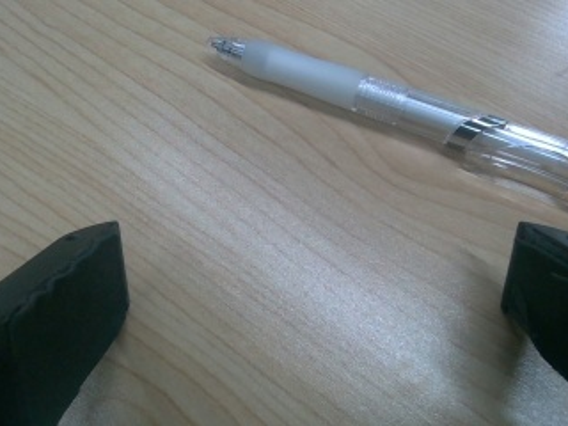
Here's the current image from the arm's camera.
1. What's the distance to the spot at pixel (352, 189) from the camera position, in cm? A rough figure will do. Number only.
11
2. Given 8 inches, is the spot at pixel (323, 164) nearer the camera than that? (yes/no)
yes
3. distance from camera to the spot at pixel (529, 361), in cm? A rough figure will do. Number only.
9
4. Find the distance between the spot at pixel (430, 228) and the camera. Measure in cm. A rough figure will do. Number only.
11
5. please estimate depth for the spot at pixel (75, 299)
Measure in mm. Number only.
66
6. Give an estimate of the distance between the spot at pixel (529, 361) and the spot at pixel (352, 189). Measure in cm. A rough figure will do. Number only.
6
